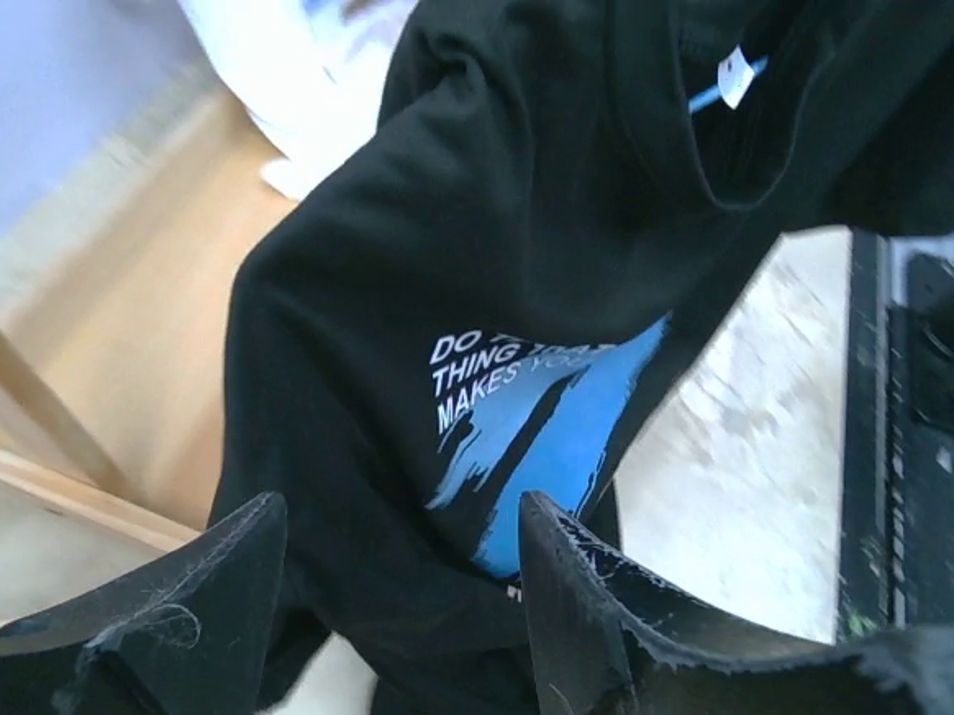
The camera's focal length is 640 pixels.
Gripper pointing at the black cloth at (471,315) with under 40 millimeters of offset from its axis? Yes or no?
yes
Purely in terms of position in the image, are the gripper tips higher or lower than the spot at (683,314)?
lower
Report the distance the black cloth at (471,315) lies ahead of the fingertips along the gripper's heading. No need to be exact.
79 millimeters
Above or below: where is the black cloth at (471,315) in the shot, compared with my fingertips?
above
